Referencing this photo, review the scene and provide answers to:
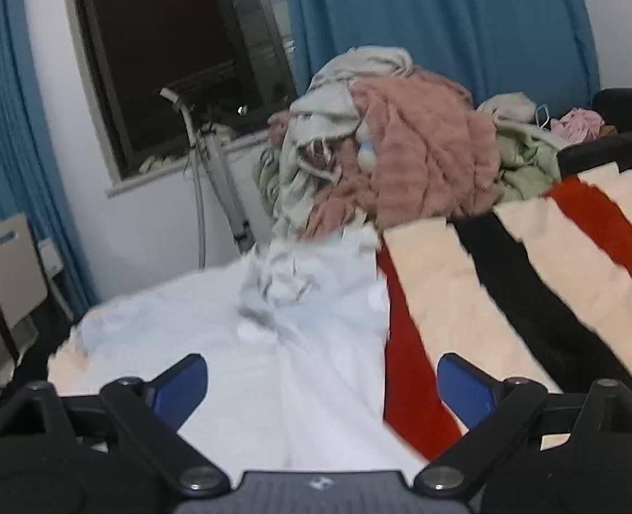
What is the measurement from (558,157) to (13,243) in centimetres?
189.6

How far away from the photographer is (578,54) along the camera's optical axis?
58.47 inches

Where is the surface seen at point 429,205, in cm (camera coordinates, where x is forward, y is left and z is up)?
(111.3, -31.7, 14.3)

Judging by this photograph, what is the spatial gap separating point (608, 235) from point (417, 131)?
28.92 inches

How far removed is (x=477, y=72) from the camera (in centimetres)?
154.0

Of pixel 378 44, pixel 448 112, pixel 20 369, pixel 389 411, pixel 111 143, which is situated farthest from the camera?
pixel 111 143

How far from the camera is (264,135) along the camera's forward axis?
1.712 metres

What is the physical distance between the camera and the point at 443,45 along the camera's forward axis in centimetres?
153.2

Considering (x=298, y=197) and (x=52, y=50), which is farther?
(x=52, y=50)

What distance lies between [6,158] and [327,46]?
166.1cm

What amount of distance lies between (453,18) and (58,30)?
1895 mm

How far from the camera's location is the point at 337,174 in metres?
1.289

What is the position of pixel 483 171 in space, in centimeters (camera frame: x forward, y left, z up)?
(117.1, -51.3, 26.4)

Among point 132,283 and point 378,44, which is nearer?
point 378,44

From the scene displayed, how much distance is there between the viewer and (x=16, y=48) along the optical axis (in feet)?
4.812

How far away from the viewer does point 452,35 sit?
4.998ft

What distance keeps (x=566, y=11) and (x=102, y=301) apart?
108.54 inches

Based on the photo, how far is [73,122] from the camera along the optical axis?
5.588 feet

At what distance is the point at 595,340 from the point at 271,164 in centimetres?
130.6

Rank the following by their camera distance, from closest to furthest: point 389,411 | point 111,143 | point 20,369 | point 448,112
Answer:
1. point 389,411
2. point 20,369
3. point 448,112
4. point 111,143

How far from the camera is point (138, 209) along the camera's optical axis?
1.844 meters

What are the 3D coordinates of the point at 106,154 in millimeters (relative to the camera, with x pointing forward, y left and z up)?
(1770, 1017, 496)

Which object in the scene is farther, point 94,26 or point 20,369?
point 94,26
